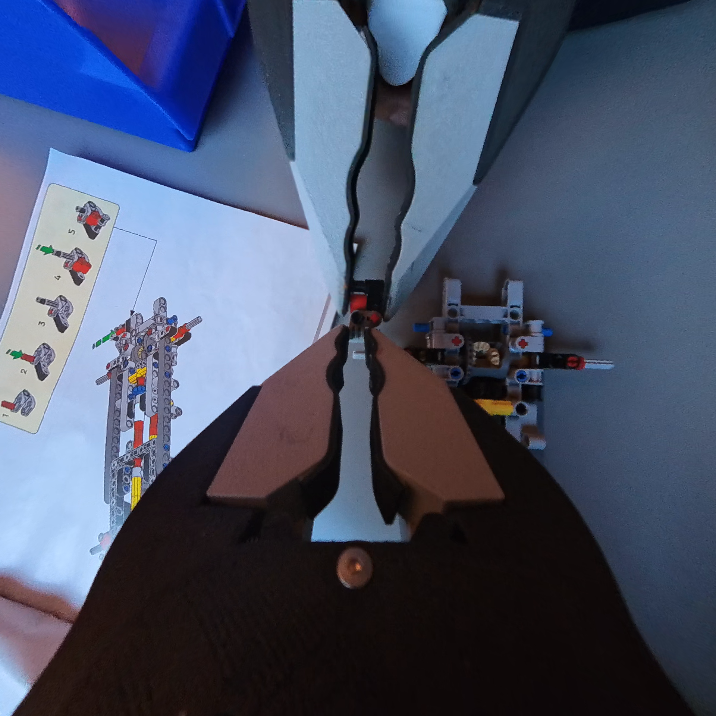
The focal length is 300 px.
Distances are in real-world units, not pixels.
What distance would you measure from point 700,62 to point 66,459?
1.443 ft

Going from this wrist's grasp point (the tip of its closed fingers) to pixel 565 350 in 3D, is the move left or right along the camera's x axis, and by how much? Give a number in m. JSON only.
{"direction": "right", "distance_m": 0.119}

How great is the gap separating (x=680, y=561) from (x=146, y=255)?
13.81 inches

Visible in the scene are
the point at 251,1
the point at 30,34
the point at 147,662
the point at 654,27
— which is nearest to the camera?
the point at 147,662

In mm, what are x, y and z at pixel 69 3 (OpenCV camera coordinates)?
(-185, -228, 193)

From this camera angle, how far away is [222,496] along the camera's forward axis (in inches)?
2.54

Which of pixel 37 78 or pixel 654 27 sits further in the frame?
pixel 654 27

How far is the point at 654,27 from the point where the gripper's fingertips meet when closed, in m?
0.255

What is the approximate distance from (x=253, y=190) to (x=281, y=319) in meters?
0.083

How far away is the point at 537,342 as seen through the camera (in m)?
0.148

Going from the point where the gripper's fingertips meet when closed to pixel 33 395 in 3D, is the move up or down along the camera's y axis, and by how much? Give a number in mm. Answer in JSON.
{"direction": "down", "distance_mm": 37}

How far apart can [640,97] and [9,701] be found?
472 millimetres

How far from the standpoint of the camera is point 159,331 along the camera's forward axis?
18.0 centimetres

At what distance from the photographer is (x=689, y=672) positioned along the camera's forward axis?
161 millimetres

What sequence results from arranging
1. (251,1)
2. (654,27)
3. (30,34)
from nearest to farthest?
(251,1), (30,34), (654,27)

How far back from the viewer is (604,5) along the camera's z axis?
6.69 inches

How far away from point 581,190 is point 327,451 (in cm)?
21.0

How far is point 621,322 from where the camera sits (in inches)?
6.76

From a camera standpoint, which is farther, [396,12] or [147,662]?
[396,12]

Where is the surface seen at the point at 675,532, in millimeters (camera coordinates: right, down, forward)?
(174, 96, 165)

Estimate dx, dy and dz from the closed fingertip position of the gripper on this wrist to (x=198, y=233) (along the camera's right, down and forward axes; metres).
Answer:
(-0.096, -0.060, 0.030)

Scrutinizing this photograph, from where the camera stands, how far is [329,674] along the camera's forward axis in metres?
0.040

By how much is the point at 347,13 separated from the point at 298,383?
0.118m

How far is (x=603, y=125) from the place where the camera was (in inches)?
6.98

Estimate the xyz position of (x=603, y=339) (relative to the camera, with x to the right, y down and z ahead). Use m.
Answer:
(0.140, -0.011, 0.172)

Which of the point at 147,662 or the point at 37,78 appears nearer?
the point at 147,662

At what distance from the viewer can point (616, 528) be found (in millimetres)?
166
